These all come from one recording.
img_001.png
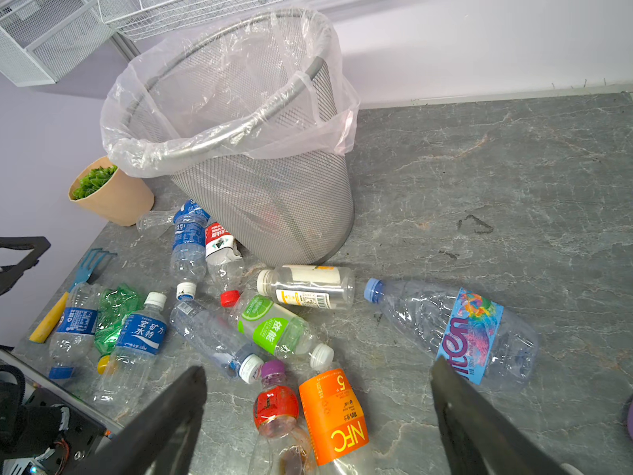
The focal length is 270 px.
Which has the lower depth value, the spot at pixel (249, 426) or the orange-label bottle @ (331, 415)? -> orange-label bottle @ (331, 415)
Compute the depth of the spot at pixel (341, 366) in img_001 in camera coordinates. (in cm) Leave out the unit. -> 37.4
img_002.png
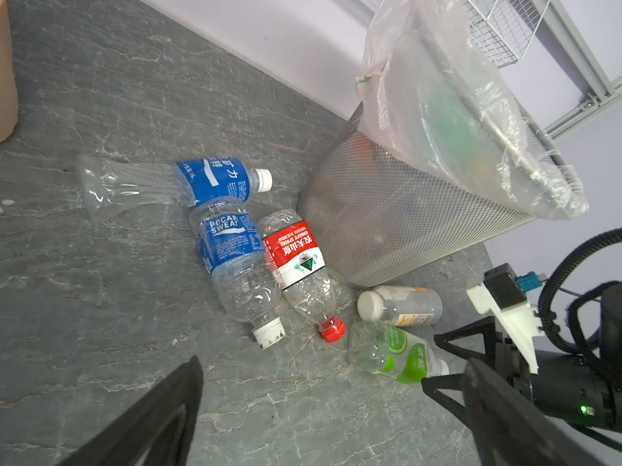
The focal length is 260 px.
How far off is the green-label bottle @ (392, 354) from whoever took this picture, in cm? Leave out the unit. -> 33.1
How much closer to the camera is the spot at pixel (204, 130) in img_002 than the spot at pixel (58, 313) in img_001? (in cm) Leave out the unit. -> 17.7
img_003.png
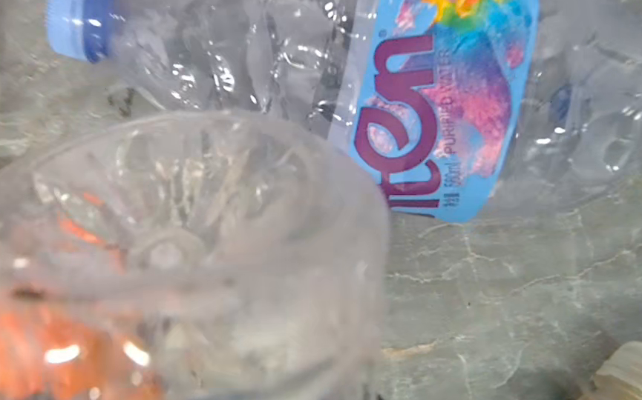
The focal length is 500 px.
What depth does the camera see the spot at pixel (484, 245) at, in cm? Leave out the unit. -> 23.3
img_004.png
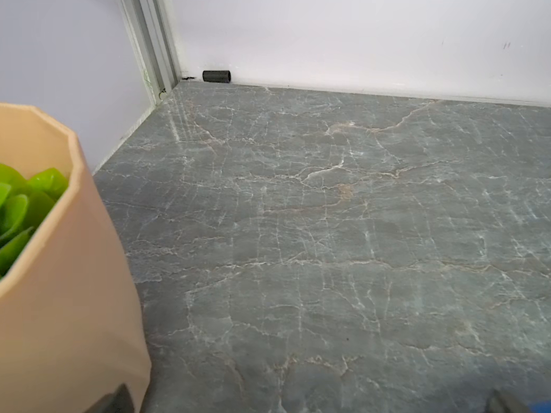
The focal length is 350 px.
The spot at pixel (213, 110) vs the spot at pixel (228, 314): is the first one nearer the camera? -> No.
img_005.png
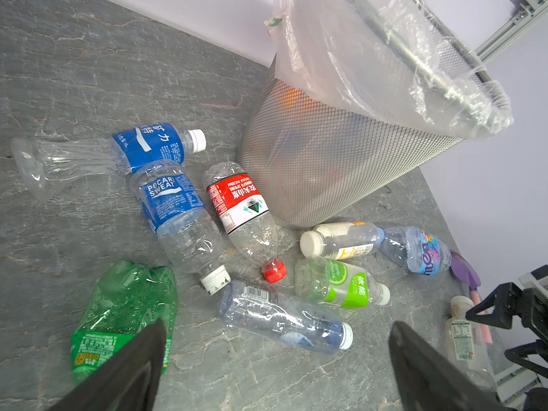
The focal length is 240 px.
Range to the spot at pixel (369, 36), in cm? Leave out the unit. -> 16.5
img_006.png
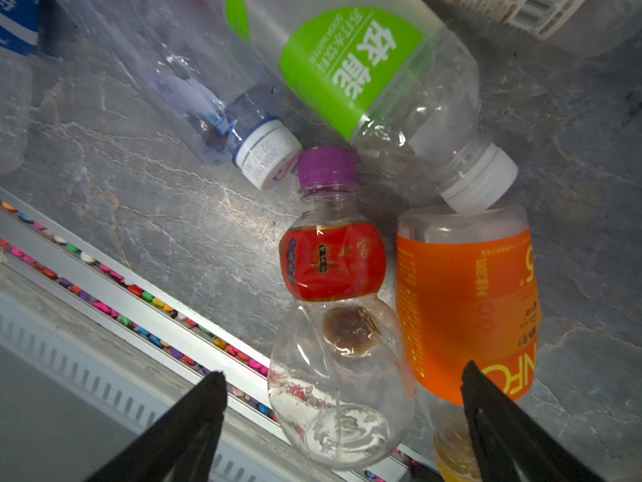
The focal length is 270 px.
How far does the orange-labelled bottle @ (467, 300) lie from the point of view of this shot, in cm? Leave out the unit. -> 11.2
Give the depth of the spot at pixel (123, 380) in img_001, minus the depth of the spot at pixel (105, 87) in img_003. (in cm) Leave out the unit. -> 22.2
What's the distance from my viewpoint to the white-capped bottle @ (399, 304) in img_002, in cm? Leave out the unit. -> 38.5
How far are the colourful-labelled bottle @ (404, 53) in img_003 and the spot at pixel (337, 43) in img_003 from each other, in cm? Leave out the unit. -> 2.0
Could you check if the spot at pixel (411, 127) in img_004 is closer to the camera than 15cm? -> No.
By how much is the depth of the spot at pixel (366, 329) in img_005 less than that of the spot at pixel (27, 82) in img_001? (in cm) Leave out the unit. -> 14.2
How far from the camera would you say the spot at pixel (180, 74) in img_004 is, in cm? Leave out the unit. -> 48.5
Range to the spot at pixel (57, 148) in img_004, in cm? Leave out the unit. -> 14.6
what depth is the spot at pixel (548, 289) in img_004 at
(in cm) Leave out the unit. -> 20.7
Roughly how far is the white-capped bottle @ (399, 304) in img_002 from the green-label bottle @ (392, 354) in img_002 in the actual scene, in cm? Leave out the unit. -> 7.6
